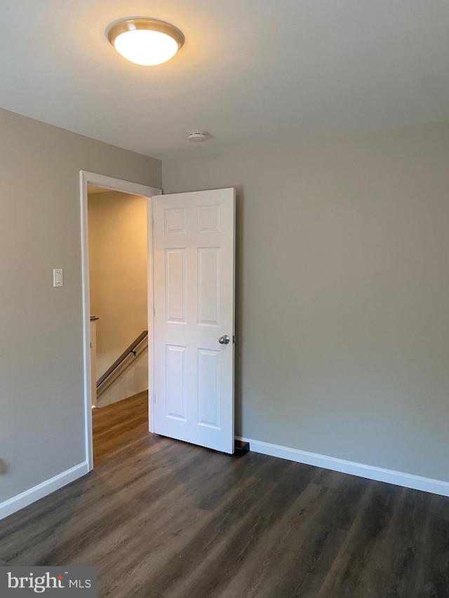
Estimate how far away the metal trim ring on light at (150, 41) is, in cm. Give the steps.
Edge pixels: (106, 37), (185, 37)
True span ≈ 29.2 cm
Apparent span = 185 − 106 = 79 px
Focal length ≈ 420 px
Depth = focal length × true span / apparent span = 420 × 29.2 / 79 = 155.2 cm
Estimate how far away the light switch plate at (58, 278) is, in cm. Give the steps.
Edge pixels: (57, 268), (58, 287)
True span ≈ 12.8 cm
Apparent span = √((58 − 57)² + (287 − 268)²) = 19 px
Depth = focal length × true span / apparent span = 420 × 12.8 / 19 = 282.9 cm
